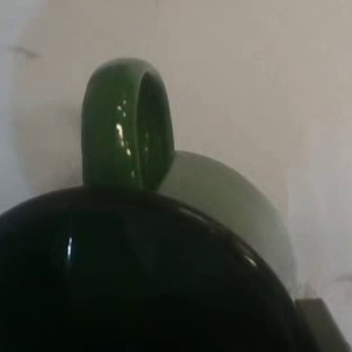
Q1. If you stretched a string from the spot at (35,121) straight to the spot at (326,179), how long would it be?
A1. roughly 10 cm

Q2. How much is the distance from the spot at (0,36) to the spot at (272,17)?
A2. roughly 10 cm

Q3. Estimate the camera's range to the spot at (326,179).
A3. roughly 28 cm

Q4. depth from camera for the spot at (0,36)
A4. roughly 29 cm

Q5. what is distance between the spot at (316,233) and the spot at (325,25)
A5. roughly 7 cm

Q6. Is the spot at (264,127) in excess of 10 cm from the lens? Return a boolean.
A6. true

